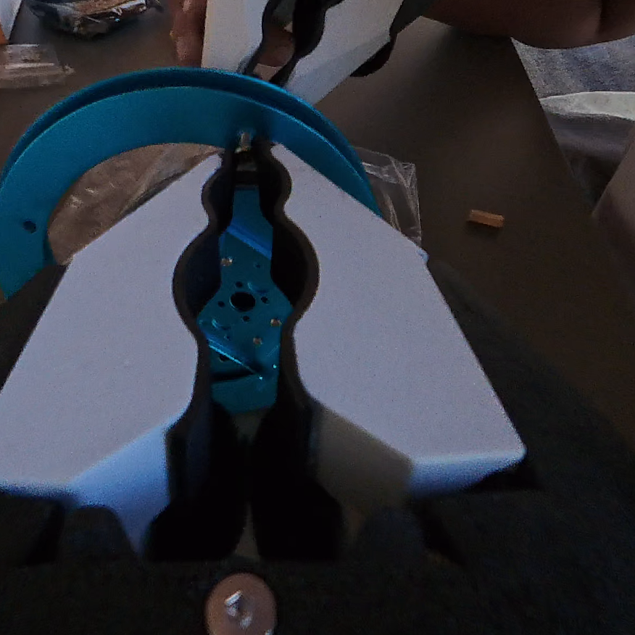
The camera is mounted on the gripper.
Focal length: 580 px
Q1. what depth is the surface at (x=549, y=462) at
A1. About 74 mm

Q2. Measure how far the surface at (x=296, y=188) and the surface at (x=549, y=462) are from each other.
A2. About 64 mm

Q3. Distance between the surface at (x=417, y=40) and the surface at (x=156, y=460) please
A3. About 407 mm

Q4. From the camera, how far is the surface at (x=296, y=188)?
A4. About 113 mm

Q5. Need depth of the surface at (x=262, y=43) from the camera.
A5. About 156 mm

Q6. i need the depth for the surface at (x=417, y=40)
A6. About 402 mm

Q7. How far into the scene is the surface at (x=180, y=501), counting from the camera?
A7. About 197 mm

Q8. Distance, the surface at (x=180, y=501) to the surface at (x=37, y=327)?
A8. About 129 mm

